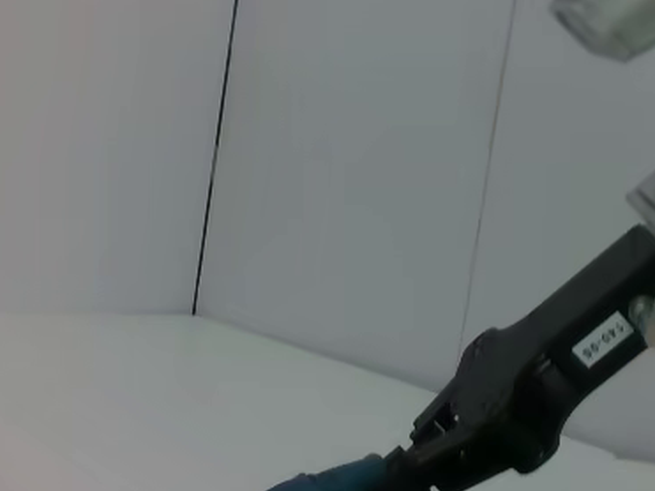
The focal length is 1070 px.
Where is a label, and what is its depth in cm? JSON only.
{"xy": [617, 327], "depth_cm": 48.5}
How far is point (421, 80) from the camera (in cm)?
109.3
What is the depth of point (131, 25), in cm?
119.1
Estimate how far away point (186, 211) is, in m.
1.282
